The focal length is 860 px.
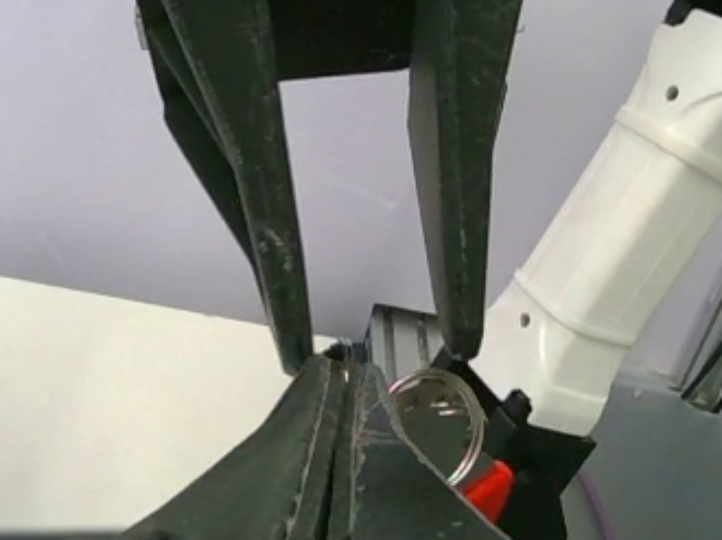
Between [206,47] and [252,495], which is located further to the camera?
[206,47]

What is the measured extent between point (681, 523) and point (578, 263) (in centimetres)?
30.7

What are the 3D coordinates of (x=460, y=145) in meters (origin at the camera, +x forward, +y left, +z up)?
(0.150, -0.017, 0.022)

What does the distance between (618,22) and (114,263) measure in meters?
0.45

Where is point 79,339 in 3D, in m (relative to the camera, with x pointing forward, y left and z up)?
(0.628, 0.204, -0.051)

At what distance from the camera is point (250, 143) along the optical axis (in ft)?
0.48

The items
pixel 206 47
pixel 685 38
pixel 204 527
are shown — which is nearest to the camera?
pixel 204 527

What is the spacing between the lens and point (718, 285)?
2.384ft

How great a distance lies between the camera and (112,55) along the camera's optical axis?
0.66 meters

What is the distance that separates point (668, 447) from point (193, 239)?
16.68 inches

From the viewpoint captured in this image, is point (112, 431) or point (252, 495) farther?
point (112, 431)

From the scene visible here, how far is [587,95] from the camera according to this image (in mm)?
678

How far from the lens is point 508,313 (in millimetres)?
417

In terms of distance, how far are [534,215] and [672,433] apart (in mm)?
212

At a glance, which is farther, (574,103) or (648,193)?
(574,103)

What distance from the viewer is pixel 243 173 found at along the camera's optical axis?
149mm

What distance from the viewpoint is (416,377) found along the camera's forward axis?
1.437 ft

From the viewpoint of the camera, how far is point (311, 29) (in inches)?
6.24

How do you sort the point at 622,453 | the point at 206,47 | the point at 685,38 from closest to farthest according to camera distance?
the point at 206,47, the point at 685,38, the point at 622,453

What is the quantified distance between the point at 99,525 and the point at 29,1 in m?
0.39

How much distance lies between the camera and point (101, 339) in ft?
2.08

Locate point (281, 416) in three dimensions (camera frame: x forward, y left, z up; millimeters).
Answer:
(114, 10, -19)

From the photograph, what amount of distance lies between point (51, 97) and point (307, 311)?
0.58m
